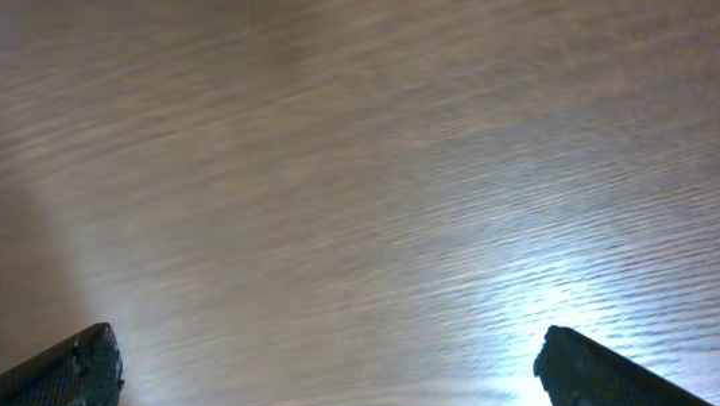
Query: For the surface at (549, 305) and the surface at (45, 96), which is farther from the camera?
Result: The surface at (549, 305).
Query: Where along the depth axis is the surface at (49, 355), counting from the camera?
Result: 7.3 cm.
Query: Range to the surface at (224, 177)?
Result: 19.0 cm.
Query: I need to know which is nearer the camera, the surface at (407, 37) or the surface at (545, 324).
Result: The surface at (407, 37).
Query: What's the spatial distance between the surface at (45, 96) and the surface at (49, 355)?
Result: 15.3 cm.
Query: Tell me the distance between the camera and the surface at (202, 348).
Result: 21.7 cm.
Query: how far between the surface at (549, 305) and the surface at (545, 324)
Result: 1.0 cm.
